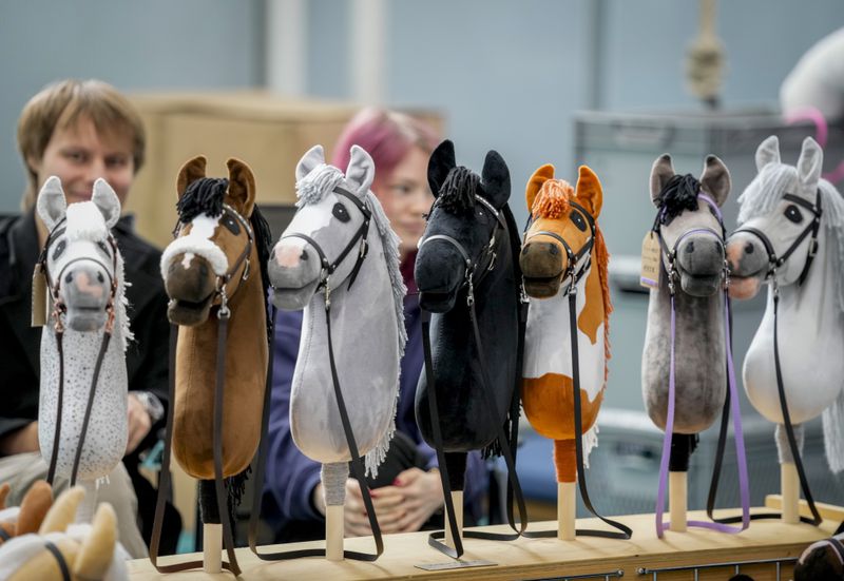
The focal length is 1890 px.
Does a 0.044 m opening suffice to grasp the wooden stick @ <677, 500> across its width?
yes
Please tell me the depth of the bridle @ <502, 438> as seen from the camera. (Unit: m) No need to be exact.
about 2.6 m
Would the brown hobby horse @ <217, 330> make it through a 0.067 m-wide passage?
no
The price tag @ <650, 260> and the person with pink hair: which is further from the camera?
the person with pink hair
